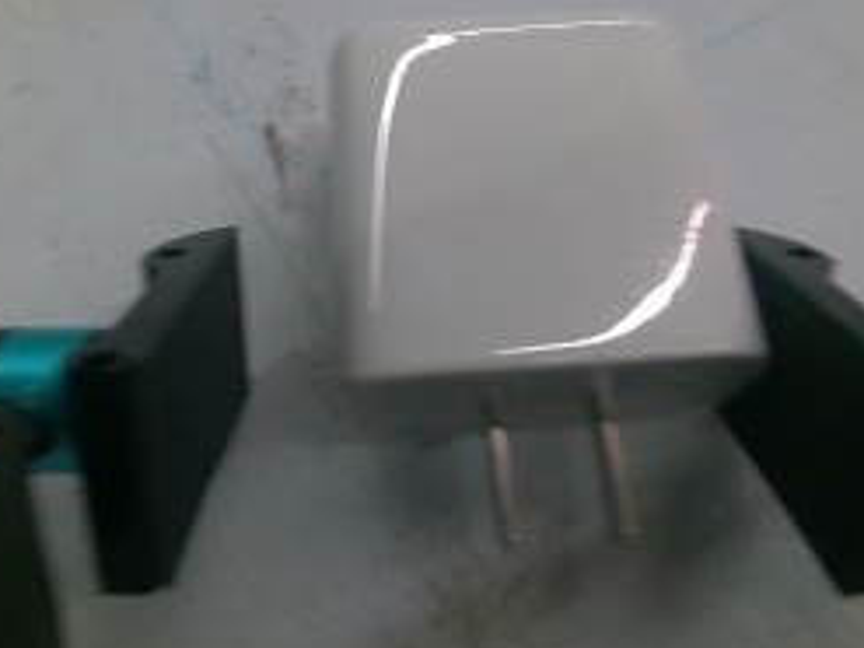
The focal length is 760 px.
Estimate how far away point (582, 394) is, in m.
0.088
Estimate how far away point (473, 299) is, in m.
0.084
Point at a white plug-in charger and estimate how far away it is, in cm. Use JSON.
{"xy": [550, 299], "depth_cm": 8.1}
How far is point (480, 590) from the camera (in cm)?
9.3
